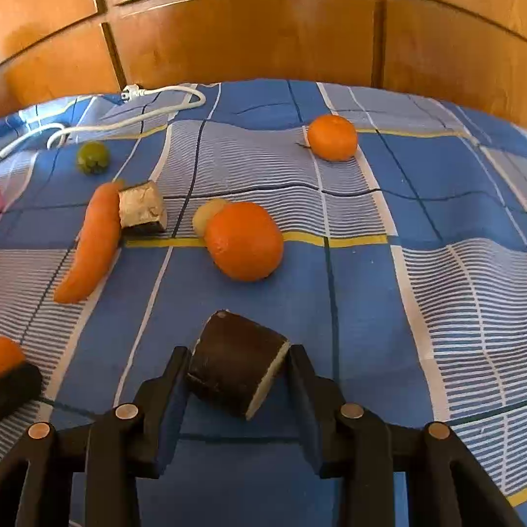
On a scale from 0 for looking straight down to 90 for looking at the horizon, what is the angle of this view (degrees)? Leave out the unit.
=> 39
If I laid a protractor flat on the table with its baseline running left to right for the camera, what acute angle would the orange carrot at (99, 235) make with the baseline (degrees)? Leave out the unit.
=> 88
